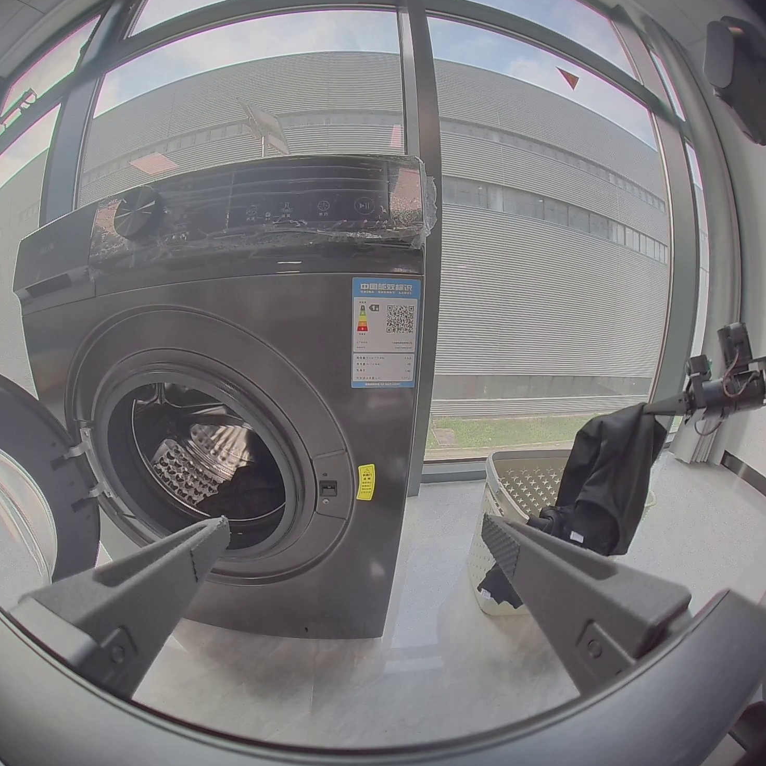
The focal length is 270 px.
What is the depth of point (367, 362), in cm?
27.4
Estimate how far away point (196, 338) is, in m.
0.269
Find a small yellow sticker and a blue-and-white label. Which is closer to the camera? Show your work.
Small yellow sticker: pixel (364, 482), depth: about 31.9 cm
Blue-and-white label: pixel (385, 333), depth: about 26.4 cm
Compare the depths: 26.4 < 31.9
Closer to the camera: blue-and-white label
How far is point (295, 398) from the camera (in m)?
0.290
